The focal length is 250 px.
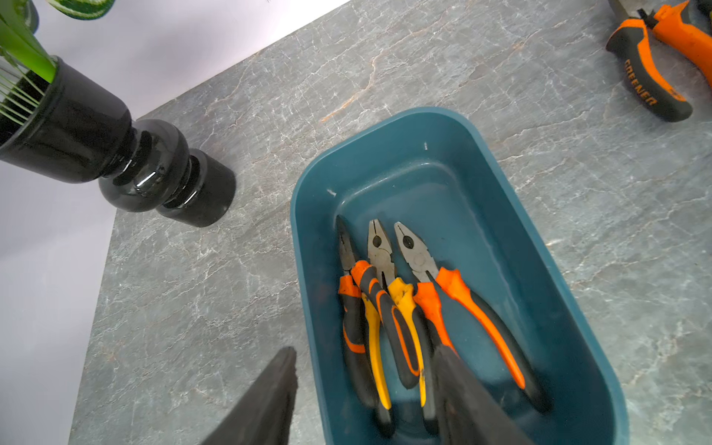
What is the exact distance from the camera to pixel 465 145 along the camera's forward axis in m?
0.20

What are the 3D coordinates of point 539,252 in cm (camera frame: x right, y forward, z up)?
(10.9, 15.2, -1.9)

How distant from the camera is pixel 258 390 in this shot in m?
0.07

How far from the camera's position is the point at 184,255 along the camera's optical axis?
34.6 centimetres

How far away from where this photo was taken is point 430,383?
80 mm

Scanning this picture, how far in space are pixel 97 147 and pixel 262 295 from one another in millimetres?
210

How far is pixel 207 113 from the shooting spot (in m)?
0.43

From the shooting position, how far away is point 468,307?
0.20 meters

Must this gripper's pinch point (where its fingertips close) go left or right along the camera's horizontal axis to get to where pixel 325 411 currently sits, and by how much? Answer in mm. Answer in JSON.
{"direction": "left", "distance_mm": 22}

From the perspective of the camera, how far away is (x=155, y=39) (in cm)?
42.6

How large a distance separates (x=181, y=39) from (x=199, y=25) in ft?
0.14

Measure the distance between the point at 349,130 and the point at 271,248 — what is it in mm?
165

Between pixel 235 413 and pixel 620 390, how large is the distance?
0.17 metres

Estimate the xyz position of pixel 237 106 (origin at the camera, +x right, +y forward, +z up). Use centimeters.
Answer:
(-19.6, 40.3, 17.0)

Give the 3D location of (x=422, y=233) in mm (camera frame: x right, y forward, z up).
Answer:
(62, 242, -13)

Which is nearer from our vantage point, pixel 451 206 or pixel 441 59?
pixel 451 206

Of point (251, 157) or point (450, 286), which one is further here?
point (251, 157)

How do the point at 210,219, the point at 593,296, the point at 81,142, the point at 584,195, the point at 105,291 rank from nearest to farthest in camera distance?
the point at 593,296
the point at 584,195
the point at 81,142
the point at 210,219
the point at 105,291

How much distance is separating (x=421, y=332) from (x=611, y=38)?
30.4cm

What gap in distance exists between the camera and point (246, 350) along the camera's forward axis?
0.887 ft

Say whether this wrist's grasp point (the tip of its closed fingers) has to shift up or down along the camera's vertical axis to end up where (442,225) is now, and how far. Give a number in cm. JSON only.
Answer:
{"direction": "up", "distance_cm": 4.5}

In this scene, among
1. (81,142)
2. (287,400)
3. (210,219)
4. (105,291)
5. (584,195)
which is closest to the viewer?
(287,400)

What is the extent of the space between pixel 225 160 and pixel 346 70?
216mm

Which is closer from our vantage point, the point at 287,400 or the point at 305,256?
the point at 287,400

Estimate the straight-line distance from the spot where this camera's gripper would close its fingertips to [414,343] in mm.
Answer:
110

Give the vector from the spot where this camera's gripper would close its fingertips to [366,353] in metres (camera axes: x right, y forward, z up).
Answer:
(0.006, 0.112, -0.054)

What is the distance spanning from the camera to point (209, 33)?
428 mm
